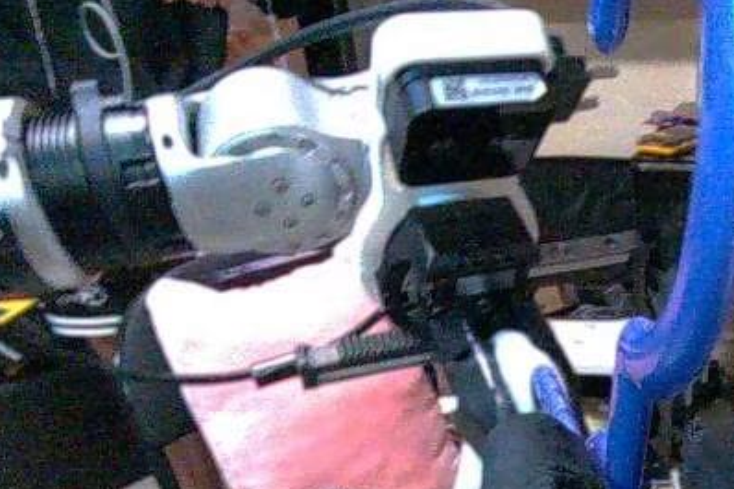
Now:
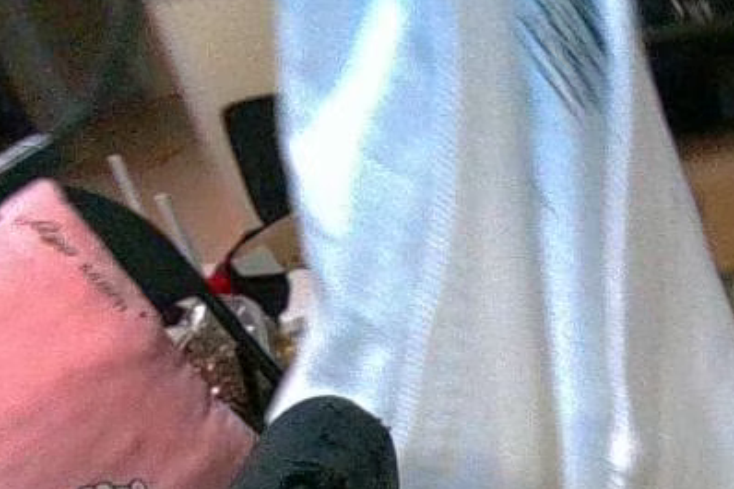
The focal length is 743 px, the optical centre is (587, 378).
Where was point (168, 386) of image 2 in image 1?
[416, 423]
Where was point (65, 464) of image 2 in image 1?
[323, 469]
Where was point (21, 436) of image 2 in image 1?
[300, 439]
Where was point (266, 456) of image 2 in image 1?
on the gripper
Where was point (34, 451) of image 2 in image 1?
[305, 453]
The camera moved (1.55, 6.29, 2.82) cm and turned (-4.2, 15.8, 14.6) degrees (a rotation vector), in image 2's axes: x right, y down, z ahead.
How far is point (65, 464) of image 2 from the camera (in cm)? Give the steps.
Match in image 1: (323, 469)
Lens distortion: small
Without the rotation = (323, 469) rotated by (4.2, -15.8, -14.6) degrees = (98, 524)
Disparity in y = 524 - 464 = 60 px
Pixels from centre = 524 - 378 = 146 px
Depth = (focal length · move down - pixels from centre · move ahead) / disparity = (743 · 6.29 - 146 · 2.82) / 60 = (4673.47 - 411.72) / 60 = 4261.75 / 60 = 71.0 cm
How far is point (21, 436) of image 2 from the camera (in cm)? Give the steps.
Match in image 1: (300, 439)
Lens distortion: small
Without the rotation = (300, 439) rotated by (4.2, -15.8, -14.6) degrees = (58, 500)
Disparity in y = 500 - 436 = 64 px
Pixels from centre = 500 - 378 = 122 px
Depth = (focal length · move down - pixels from centre · move ahead) / disparity = (743 · 6.29 - 122 · 2.82) / 64 = (4673.47 - 344.04) / 64 = 4329.43 / 64 = 67.6 cm
